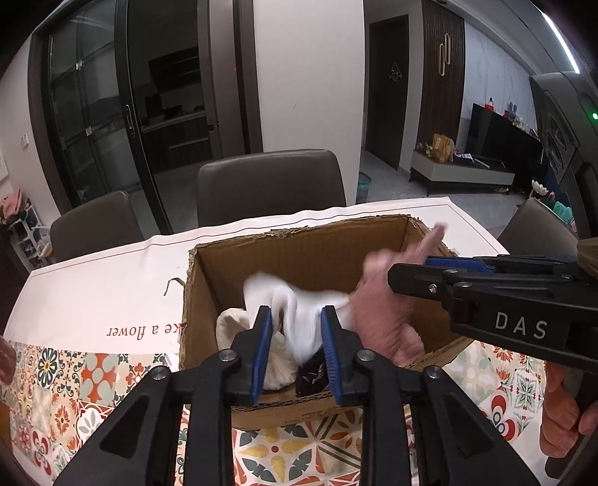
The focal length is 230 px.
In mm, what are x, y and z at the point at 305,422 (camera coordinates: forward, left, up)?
(206, -10, -186)

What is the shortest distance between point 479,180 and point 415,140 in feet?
3.21

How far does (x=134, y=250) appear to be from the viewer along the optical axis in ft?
1.45

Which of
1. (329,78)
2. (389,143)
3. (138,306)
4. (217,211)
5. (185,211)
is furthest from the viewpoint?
(389,143)

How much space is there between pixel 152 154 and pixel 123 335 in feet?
10.82

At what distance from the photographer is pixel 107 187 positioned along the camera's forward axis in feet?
3.65

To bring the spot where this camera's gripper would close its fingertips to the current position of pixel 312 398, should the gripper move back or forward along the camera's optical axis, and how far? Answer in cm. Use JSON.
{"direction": "back", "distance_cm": 2.6}

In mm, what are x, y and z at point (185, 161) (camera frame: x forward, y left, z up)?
(2785, 1562, 1311)

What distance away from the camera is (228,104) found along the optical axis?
109.9cm

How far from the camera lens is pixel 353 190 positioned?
57.28 inches

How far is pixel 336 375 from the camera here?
7.4 cm

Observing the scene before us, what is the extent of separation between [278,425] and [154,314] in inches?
10.23

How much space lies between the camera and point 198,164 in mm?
2877

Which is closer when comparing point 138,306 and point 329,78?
point 138,306

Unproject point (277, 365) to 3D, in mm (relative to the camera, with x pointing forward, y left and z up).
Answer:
(211, 19, -111)

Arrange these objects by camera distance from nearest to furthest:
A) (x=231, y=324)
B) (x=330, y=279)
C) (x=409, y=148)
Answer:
(x=231, y=324) < (x=330, y=279) < (x=409, y=148)

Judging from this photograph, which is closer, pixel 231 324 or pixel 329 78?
pixel 231 324

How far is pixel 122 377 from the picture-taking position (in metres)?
0.23

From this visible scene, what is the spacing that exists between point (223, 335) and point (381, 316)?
0.456ft

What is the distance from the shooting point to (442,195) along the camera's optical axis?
208.3 cm

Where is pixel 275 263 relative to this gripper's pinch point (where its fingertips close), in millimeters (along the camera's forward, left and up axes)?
(98, 21, 25)

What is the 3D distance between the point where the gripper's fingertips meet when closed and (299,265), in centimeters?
10.9

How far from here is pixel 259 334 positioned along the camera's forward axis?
9.4 centimetres

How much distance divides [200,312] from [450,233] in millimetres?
527

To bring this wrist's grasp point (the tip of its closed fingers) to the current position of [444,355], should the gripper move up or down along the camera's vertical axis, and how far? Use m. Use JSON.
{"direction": "down", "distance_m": 0.038}

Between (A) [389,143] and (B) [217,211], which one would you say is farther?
(A) [389,143]

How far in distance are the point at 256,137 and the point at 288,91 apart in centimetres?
31.0
